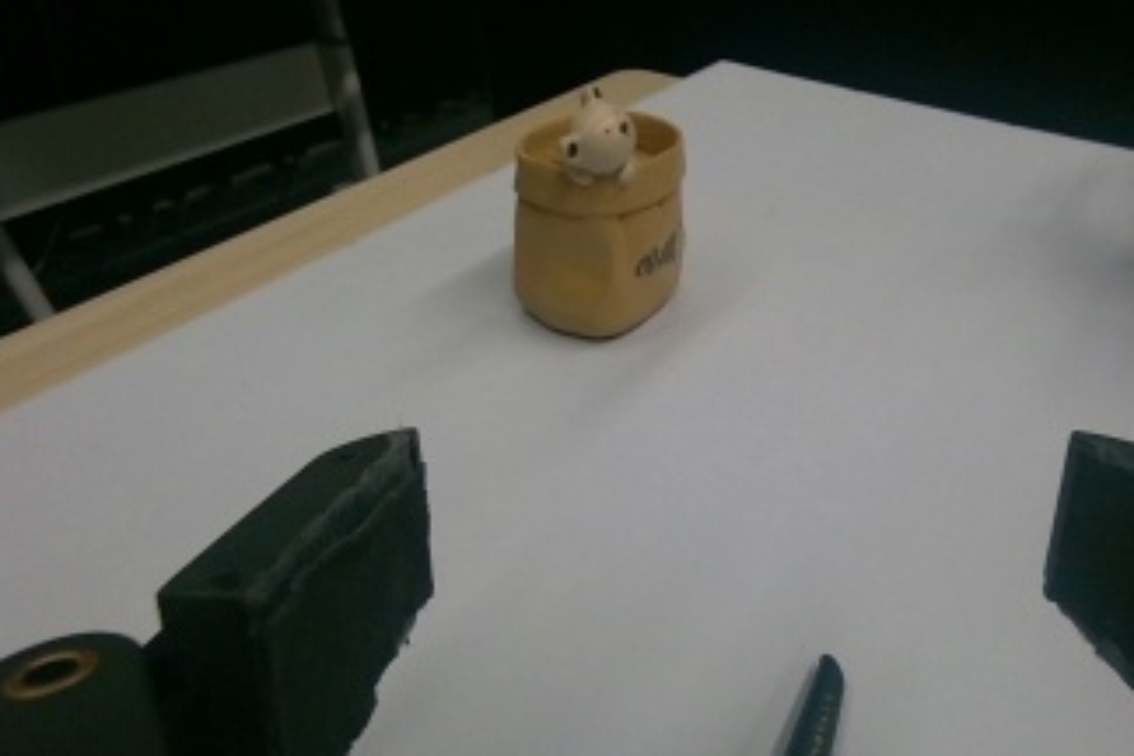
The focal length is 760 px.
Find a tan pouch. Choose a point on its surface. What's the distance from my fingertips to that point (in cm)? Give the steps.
Where the fingertips would meet: at (736, 470), depth ≈ 11.4 cm
Tan pouch: at (596, 239), depth ≈ 31.8 cm
Ahead = object depth - fingertip depth = 31.8 - 11.4 = 20.4 cm
Right of the fingertips ≈ -4.1 cm
Down from the fingertips ≈ -8.3 cm
Straight-line distance = √(ahead² + right² + down²) = √(20.4² + (-4.1)² + (-8.3)²) = 22.4 cm
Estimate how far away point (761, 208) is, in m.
0.45
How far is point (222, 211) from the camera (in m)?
1.82
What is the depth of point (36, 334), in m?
0.38
